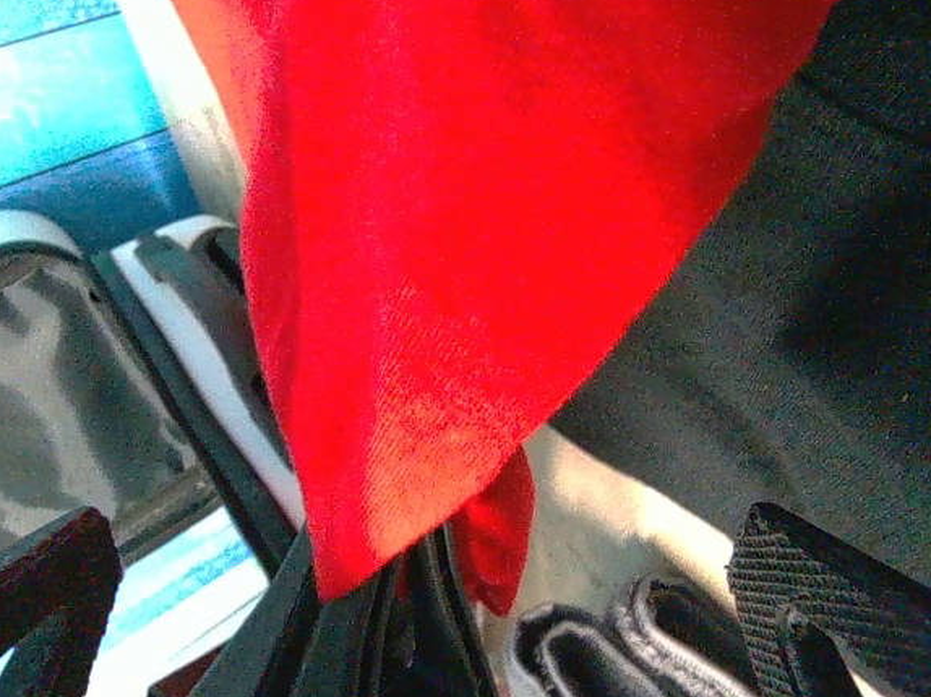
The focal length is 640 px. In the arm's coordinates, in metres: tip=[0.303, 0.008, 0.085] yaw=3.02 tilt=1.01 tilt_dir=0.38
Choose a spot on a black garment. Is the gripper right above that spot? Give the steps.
Black garment: pixel (771, 381)
Spot straight below the gripper: (718, 323)
Offset right in the image ≈ 0.013 m
Offset up in the image ≈ -0.005 m
Image right, in the arm's axes = (cos(yaw), sin(yaw)) = (cos(3.02), sin(3.02)) = (-0.993, 0.121)
Image up, in the arm's axes = (-sin(yaw), cos(yaw)) = (-0.121, -0.993)
Move = offset right · image right + offset up · image up = 0.013 · (-0.993, 0.121) + (-0.005) · (-0.121, -0.993) = (-0.012, 0.007) m
Target = tip + move = (0.303, 0.008) + (-0.012, 0.007) = (0.291, 0.015) m
Distance to move = √((-0.012)² + 0.007²) = 0.014 m
Lined up (within 0.02 m)? 0.014 < 0.02, so yes
